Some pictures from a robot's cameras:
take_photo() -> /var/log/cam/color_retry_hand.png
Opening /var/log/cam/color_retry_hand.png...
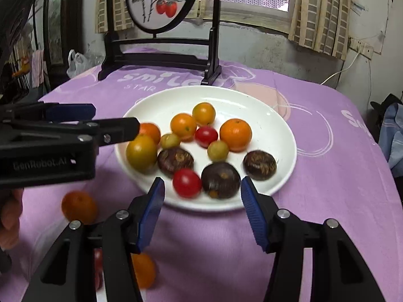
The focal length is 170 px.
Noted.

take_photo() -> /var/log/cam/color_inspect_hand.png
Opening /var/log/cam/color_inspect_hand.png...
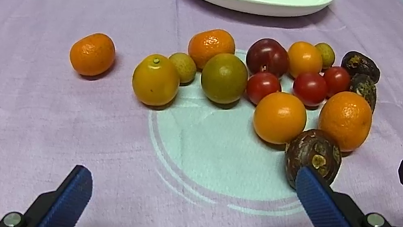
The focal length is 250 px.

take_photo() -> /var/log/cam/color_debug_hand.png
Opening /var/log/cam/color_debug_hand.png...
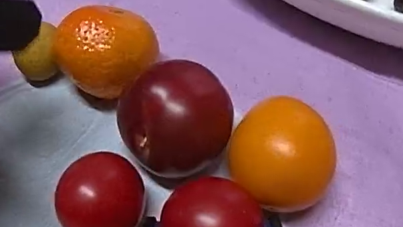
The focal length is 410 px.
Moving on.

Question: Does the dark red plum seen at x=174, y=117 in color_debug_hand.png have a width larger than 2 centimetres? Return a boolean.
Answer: true

